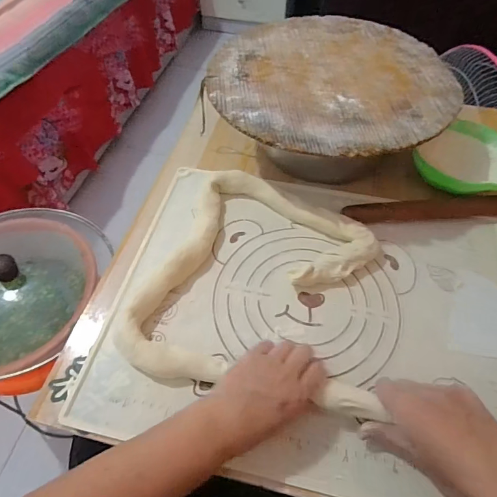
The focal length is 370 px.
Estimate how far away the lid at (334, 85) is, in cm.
54.7
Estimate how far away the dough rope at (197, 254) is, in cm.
47.2
